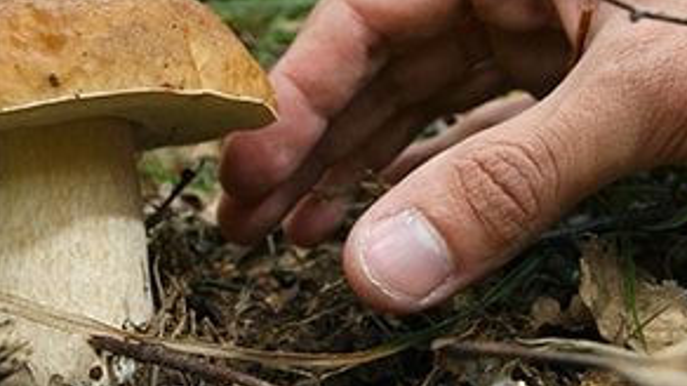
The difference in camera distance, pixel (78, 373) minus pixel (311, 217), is -4.0 in.
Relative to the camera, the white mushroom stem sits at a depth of 12.9 in.
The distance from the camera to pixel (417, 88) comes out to 17.6 in.
